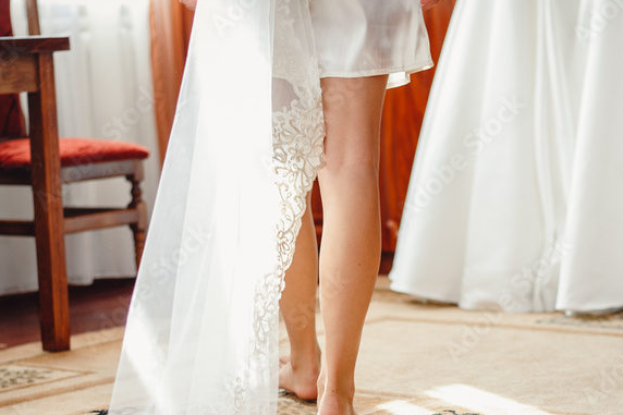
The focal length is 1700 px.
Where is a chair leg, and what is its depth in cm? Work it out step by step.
Position in the image: (139, 209)
Endpoints: (138, 163), (139, 267)
Apparent size = √((139 - 138)² + (267 - 163)²) = 104 px
Physical size ≈ 26.6 cm
Distance = focal length × physical size / apparent size = 1700 × 26.6 / 104 = 434.8 cm
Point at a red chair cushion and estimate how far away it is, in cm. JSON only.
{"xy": [68, 153], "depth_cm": 417.0}
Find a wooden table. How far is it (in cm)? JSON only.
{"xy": [46, 165], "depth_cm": 386.6}
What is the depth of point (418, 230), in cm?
434.1
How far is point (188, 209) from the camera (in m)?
2.791
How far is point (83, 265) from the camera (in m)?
4.925
